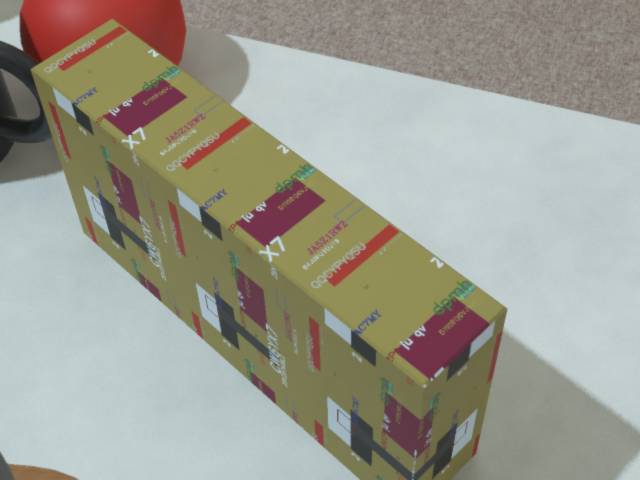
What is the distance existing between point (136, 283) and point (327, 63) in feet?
0.469

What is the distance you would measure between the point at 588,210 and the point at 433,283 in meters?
0.154

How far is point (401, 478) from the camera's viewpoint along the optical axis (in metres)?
0.329

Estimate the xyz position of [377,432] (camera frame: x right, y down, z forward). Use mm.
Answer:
(17, 58, 321)

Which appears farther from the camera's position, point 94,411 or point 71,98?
point 94,411

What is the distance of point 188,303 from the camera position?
381mm

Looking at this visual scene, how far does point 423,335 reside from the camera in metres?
0.287

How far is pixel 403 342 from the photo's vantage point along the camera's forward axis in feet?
0.937

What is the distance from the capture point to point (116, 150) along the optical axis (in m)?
0.341

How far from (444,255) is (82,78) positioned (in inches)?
6.13

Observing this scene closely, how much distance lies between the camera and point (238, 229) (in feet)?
1.018

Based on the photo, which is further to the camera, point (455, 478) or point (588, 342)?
point (588, 342)

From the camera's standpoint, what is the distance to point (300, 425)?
37.0 centimetres

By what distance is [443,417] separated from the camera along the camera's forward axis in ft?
1.009

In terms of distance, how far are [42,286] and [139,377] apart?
5.9cm

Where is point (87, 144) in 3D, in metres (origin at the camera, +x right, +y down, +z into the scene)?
(-0.079, -0.032, 0.358)

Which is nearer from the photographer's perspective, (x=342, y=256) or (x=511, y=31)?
(x=342, y=256)
